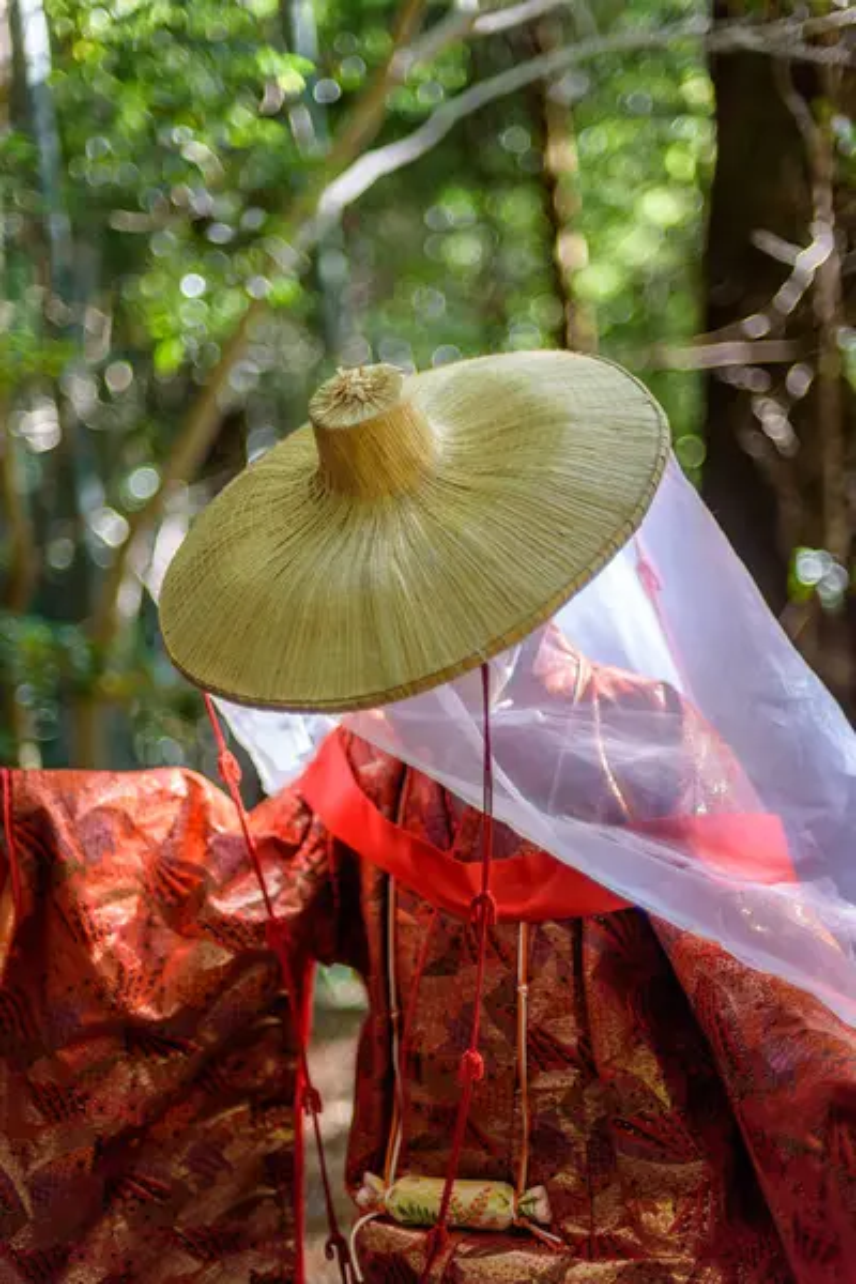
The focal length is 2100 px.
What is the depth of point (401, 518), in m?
1.636
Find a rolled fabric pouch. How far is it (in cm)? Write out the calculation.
Position in the image: (461, 1208)
Edge pixels: (358, 1195), (548, 1210)
Size in pixels = sqrt((548 - 358)^2 + (1210 - 1195)^2) = 191 px
True size ≈ 17.0 cm
Distance = focal length * true size / size in pixels = 2100 * 17.0 / 191 = 186.9 cm
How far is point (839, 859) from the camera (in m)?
1.814
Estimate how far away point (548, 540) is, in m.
1.586
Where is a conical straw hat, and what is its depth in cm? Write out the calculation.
Position in the image: (414, 531)
Edge pixels: (170, 651), (653, 403)
Size in pixels = sqrt((653 - 170)^2 + (651 - 403)^2) = 543 px
True size ≈ 42.4 cm
Distance = focal length * true size / size in pixels = 2100 * 42.4 / 543 = 164.0 cm
